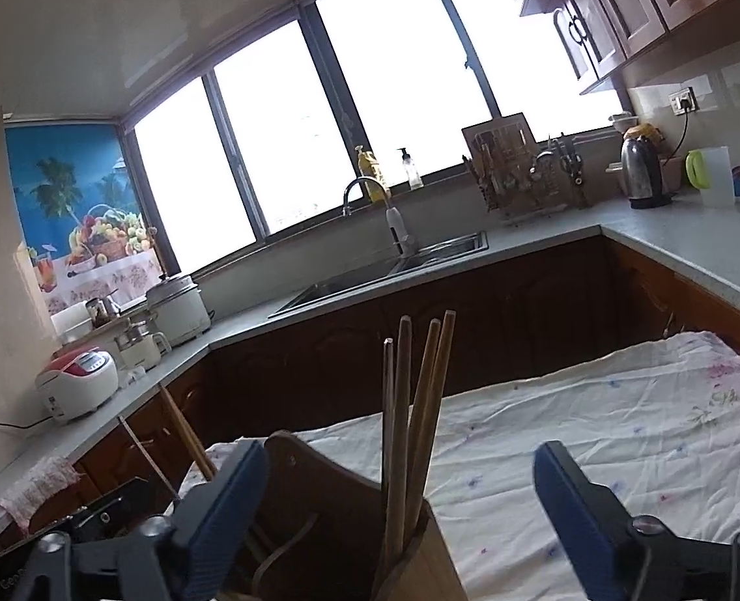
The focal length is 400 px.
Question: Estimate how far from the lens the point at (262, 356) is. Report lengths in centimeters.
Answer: Looks like 141.5 centimeters.

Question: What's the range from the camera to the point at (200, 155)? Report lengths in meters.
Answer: Looks like 2.059 meters.

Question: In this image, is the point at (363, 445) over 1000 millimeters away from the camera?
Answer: No

